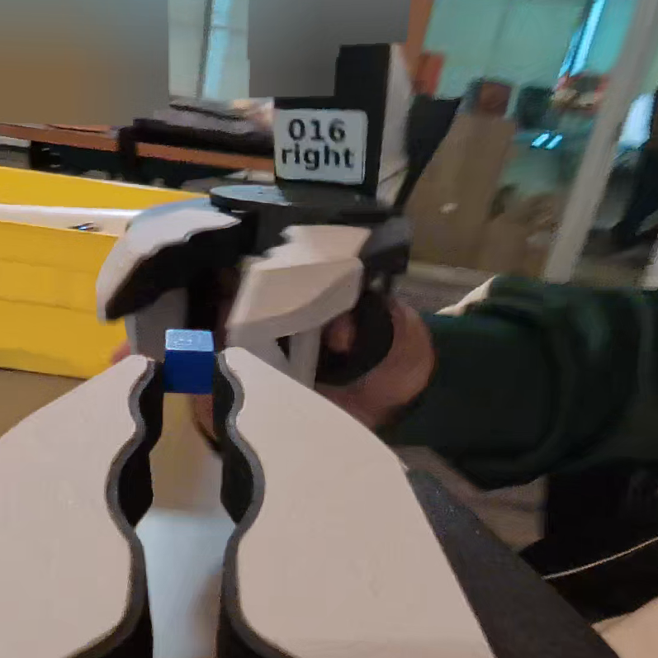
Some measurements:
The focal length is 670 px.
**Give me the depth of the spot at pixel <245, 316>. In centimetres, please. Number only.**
16.7

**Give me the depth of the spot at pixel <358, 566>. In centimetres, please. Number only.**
7.9

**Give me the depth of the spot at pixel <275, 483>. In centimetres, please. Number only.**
9.1

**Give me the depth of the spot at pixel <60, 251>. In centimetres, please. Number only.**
38.4

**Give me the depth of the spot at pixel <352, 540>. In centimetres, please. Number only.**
8.3

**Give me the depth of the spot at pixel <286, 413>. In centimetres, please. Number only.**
10.6

